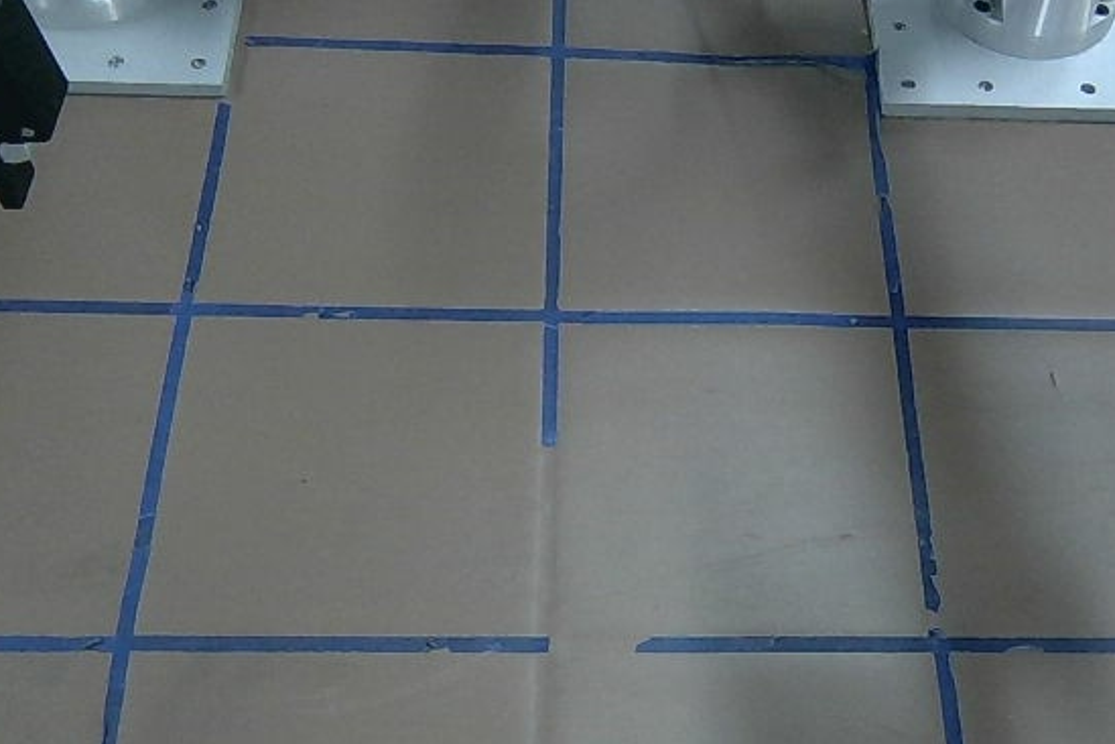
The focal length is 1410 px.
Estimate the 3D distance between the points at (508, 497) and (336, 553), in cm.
11.3
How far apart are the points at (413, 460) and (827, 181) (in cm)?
37.2
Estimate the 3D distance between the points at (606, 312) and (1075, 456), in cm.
32.9
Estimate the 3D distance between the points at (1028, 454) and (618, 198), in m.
0.34
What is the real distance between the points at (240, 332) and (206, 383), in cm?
4.2
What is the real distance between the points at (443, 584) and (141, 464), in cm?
21.3
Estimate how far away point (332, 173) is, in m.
1.03
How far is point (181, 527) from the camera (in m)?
0.88
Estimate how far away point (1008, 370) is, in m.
0.96
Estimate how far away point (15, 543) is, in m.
0.87
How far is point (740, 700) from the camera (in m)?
0.84
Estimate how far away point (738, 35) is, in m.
1.10
